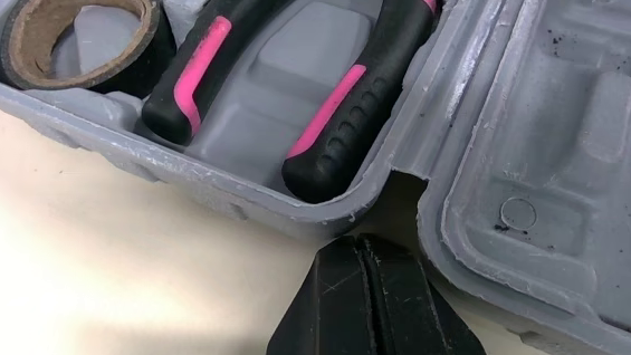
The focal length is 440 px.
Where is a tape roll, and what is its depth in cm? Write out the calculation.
Position in the image: (48, 9)
Edges: (6, 23), (172, 35)
Apparent size = sqrt((172 - 6)**2 + (35 - 23)**2) = 166 px
True size ~ 4.1 cm
Depth = focal length * true size / apparent size = 440 * 4.1 / 166 = 10.9 cm
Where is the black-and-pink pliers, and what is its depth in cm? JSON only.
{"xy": [321, 166], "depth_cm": 8.5}
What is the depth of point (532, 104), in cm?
9.7
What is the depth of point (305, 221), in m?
0.079
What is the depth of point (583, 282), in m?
0.074
